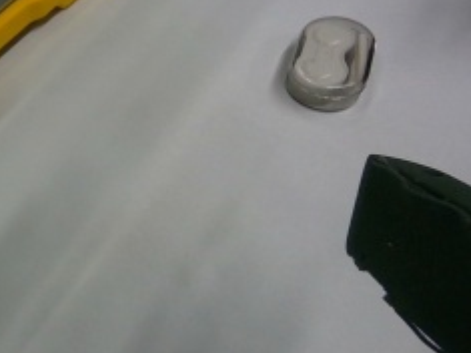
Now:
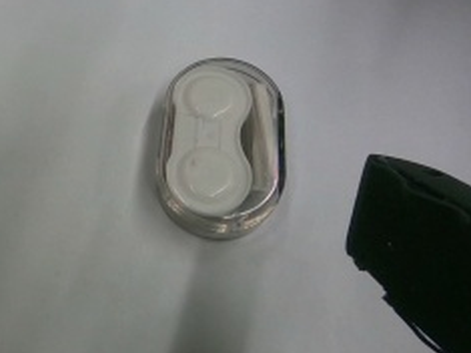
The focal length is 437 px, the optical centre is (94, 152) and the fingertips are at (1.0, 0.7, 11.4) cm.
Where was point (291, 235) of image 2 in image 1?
[367, 116]
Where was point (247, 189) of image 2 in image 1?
[344, 78]
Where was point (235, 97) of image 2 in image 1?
[345, 37]
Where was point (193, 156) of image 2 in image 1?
[313, 59]
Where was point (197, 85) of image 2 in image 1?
[322, 28]
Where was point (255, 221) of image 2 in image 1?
[346, 99]
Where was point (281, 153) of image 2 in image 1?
[368, 66]
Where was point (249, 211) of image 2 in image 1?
[343, 87]
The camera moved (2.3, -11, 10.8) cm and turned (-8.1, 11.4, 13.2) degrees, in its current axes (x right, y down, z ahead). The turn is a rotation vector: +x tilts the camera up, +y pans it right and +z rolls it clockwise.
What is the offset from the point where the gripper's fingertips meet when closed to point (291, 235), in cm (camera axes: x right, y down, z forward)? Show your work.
Same point in image 1: (367, 116)
Lens distortion: small
Without the rotation = (367, 116) rotated by (8.1, -11.4, -13.2) degrees = (244, 11)
Shift in y = 11 - 235 = -224 px
Pixels from centre = 11 - 152 = -141 px
Depth = (focal length * move down - pixels from centre * move ahead) / shift = (437 * (-11) - (-141) * 10.8) / (-224) = (-4807 - (-1522.8)) / (-224) = -3284.2 / (-224) = 14.7 cm
Right of the camera = (x - centre x) * depth / focal length = (291 - 94) * 14.7 / 437 = 6.6 cm
Down from the camera = (y - centre y) * depth / focal length = (235 - 152) * 14.7 / 437 = 2.8 cm
From the fingertips = (right, down, depth) - fingertips = (6.6, 2.8, 14.7) - (1.0, 0.7, 11.4) = (5.6, 2.1, 3.3) cm
Is that point where the fingertips would close? no
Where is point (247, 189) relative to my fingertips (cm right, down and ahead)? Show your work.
Same point in image 1: (344, 78)
Lens distortion: small
Without the rotation = (344, 78) rotated by (8.1, -11.4, -13.2) degrees = (219, -22)
Shift in y = -22 - 189 = -211 px
Pixels from centre = -22 - 152 = -174 px
Depth = (focal length * move down - pixels from centre * move ahead) / shift = (437 * (-11) - (-174) * 10.8) / (-211) = (-4807 - (-1879.2)) / (-211) = -2927.8 / (-211) = 13.9 cm
Right of the camera = (x - centre x) * depth / focal length = (247 - 94) * 13.9 / 437 = 4.9 cm
Down from the camera = (y - centre y) * depth / focal length = (189 - 152) * 13.9 / 437 = 1.2 cm
From the fingertips = (right, down, depth) - fingertips = (4.9, 1.2, 13.9) - (1.0, 0.7, 11.4) = (3.9, 0.5, 2.5) cm
Is that point where the fingertips would close? no
